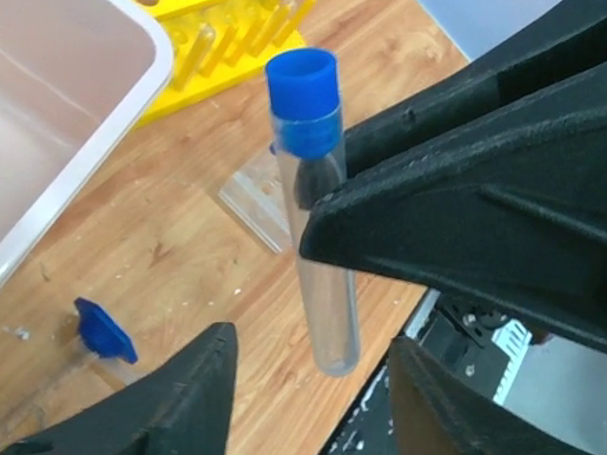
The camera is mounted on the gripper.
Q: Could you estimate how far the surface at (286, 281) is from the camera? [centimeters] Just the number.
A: 52.1
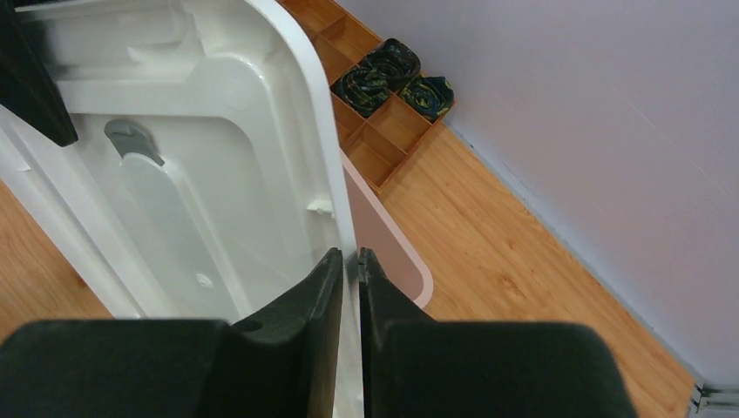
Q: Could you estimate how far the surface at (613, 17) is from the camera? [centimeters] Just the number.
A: 46.4
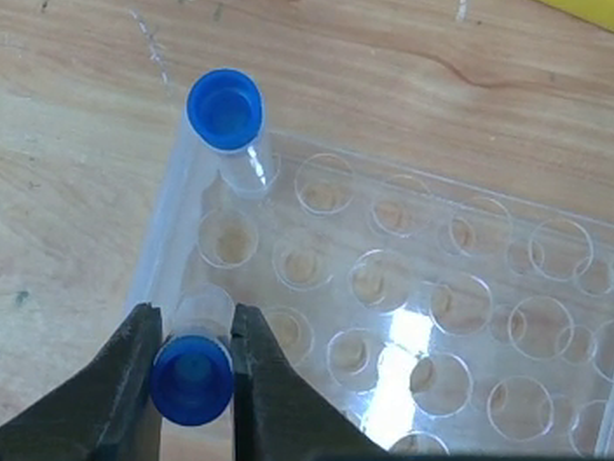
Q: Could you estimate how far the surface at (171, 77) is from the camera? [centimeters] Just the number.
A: 21.5
